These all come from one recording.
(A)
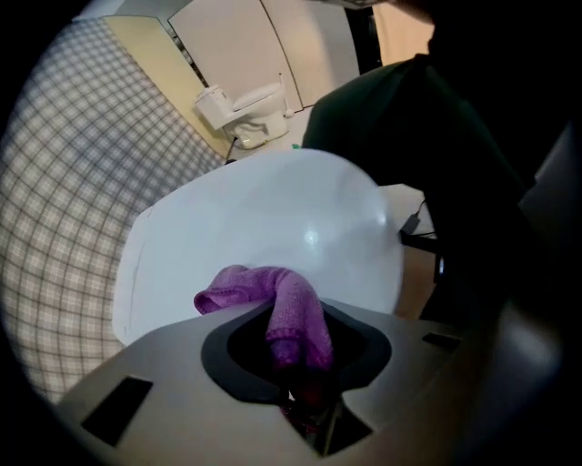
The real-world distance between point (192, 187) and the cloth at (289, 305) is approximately 31.7 centimeters.
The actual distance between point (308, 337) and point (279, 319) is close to 2.1 centimeters.
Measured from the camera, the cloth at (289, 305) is 8.7 centimeters away.
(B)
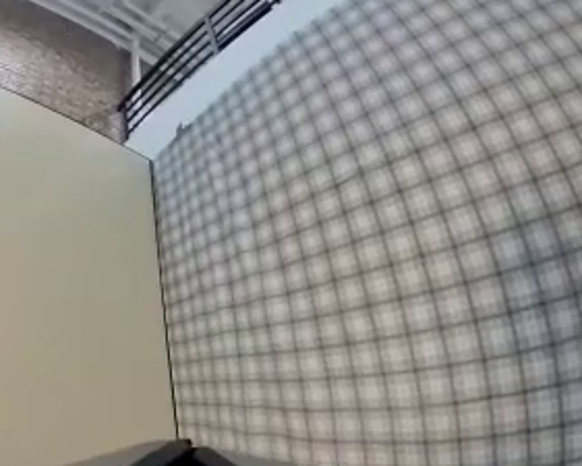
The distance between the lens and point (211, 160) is 119.1 centimeters.
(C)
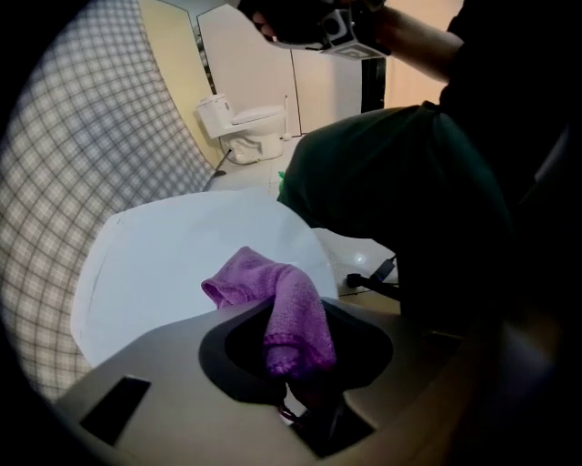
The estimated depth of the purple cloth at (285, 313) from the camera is 7.9 centimeters.
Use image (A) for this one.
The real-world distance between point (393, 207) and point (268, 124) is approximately 120.8 centimeters.
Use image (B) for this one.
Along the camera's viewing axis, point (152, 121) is 274.2 centimeters out.
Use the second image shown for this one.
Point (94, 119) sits 280.7 centimeters from the camera.
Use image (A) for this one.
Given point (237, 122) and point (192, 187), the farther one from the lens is point (237, 122).
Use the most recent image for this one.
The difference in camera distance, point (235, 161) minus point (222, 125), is 38.5 centimeters.
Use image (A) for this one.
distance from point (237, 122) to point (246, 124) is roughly 8.0 centimeters
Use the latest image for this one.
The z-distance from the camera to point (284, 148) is 134.0 centimeters.
